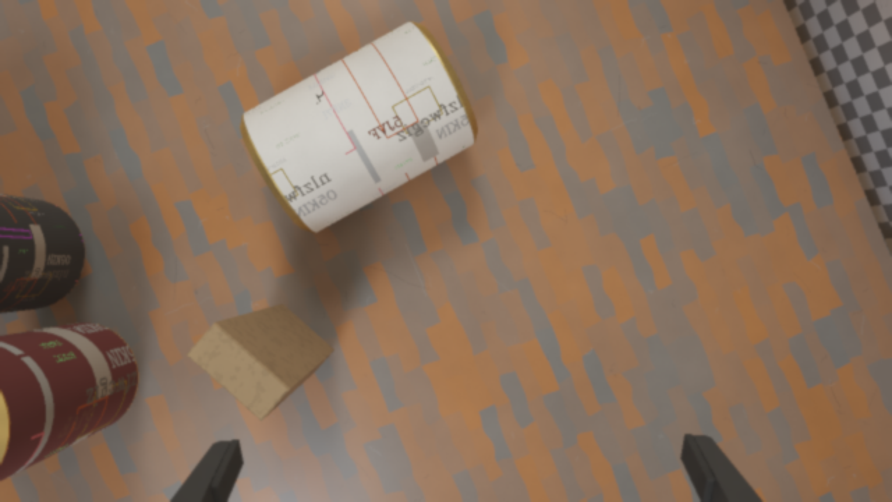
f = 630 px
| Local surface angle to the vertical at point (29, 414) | 0° |
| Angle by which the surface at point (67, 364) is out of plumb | 0° |
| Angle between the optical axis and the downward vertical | 1° |
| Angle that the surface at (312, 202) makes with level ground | 47° |
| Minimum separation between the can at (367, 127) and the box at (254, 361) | 4.7 cm |
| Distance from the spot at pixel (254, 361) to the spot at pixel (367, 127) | 12.5 cm |
